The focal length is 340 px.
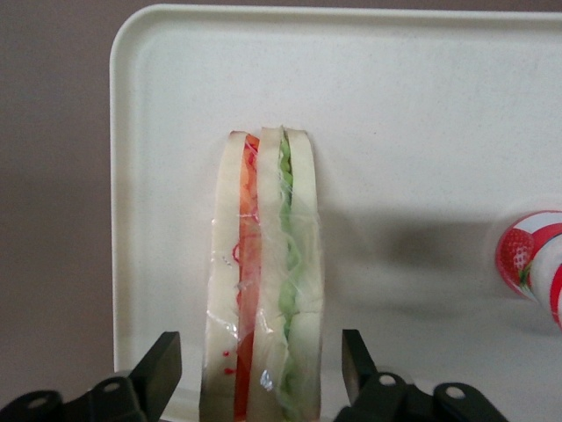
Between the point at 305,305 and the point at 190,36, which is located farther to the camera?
the point at 190,36

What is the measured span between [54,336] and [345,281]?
0.728 ft

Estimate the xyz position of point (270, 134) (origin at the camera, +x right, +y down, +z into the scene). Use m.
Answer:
(-0.007, -0.042, 0.174)

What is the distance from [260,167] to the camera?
0.496 feet

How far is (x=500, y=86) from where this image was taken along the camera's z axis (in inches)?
6.76

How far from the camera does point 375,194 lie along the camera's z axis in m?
0.192

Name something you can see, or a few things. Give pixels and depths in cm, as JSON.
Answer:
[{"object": "small red-and-white yogurt cup", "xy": [530, 264], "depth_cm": 15.4}, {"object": "sandwich", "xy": [262, 291], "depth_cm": 12.8}, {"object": "cream tray", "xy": [405, 105], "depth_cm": 18.1}]

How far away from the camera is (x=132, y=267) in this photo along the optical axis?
22.5 cm

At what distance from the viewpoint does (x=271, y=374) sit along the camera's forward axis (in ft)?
0.396

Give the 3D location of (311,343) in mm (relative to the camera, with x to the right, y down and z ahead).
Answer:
(10, 47, 125)

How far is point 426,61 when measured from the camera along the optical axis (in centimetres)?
17.5

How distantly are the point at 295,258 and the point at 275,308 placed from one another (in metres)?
0.020

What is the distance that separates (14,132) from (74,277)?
106 mm

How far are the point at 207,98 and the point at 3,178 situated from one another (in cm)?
16.3

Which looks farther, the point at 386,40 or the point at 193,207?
the point at 193,207

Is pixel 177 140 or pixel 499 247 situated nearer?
pixel 499 247

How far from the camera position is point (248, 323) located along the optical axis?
4.92 inches

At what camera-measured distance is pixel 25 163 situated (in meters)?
0.233
